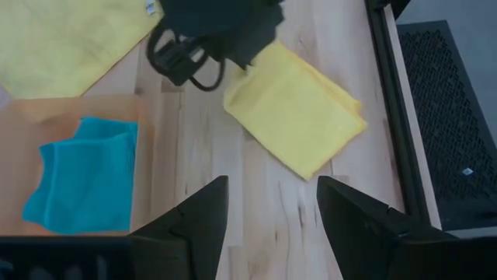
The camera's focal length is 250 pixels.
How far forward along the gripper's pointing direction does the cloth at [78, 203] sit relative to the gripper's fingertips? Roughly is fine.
19 centimetres more.
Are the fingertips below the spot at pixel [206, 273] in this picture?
No.
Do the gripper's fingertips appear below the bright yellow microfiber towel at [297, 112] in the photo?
Yes.
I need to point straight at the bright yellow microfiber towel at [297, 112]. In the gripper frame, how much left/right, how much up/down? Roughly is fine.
Move 6 centimetres to the right and 4 centimetres down.
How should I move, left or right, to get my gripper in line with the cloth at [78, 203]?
I'm going with left.
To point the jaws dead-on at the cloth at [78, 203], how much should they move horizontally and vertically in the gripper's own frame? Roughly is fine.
Aligning the claw with the cloth at [78, 203] in the gripper's frame takes 24 centimetres to the left and 14 centimetres down.
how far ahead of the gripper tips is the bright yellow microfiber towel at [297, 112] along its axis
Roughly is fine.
I'd say 29 centimetres.
